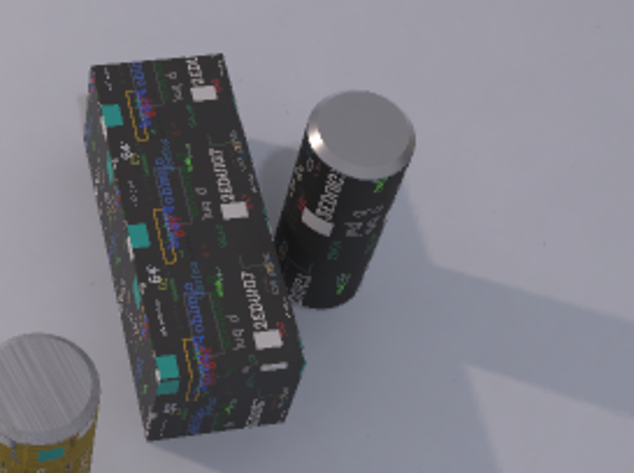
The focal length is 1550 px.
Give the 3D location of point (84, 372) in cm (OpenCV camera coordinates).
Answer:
(-9.8, 5.8, 65.2)

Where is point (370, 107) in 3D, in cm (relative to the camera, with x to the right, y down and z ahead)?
(2.6, -6.2, 75.6)

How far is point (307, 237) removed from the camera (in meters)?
0.79

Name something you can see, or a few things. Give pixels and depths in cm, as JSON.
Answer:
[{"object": "box", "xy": [189, 249], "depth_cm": 77.1}, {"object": "can", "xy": [342, 195], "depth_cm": 75.1}]

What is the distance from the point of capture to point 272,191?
884mm

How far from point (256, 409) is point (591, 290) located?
218mm

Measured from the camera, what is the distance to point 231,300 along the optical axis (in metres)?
0.76

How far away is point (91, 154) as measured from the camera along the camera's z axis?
33.68 inches

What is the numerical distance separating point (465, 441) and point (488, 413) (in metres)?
0.02

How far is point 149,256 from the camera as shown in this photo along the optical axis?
0.77 m

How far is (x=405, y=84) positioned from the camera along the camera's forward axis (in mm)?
943

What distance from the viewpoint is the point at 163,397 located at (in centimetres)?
74.5

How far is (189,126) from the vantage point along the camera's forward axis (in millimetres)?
812
